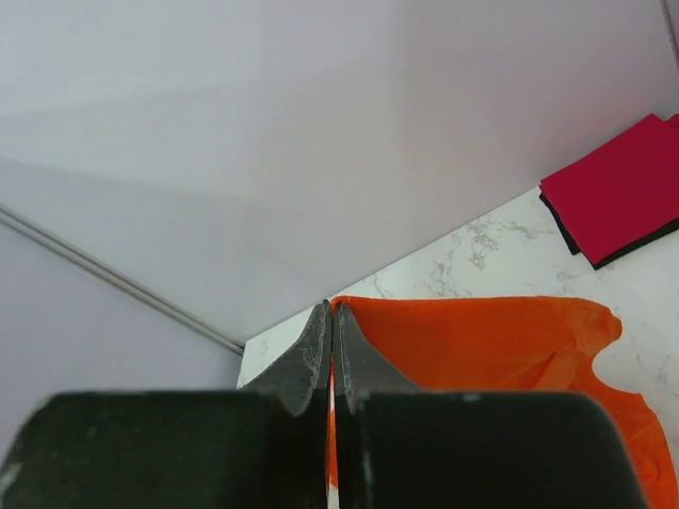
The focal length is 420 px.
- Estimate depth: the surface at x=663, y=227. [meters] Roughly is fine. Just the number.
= 0.60
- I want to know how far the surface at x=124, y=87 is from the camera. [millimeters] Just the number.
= 706
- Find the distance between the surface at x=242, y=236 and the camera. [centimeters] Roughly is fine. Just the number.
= 95
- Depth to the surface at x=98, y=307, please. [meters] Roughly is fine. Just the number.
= 1.00
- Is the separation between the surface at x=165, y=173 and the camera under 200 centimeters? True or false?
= True
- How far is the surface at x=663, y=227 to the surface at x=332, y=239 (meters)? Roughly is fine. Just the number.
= 0.60
